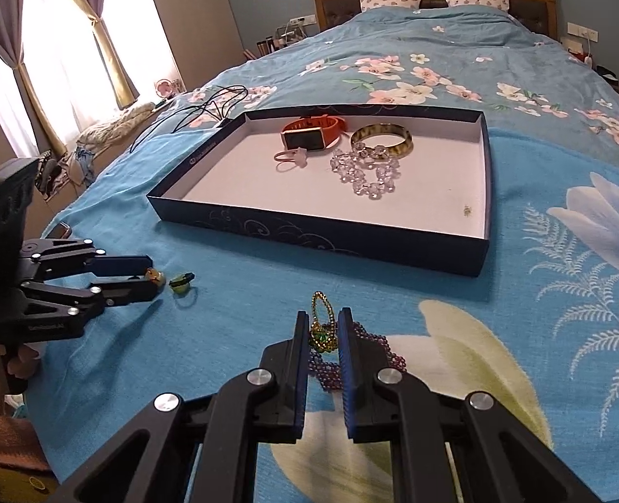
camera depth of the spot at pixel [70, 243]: 21.2 centimetres
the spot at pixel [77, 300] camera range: 15.3 centimetres
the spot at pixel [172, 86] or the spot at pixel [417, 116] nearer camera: The spot at pixel [417, 116]
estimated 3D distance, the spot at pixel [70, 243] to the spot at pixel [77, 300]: 9.7 centimetres
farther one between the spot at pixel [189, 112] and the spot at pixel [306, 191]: The spot at pixel [189, 112]
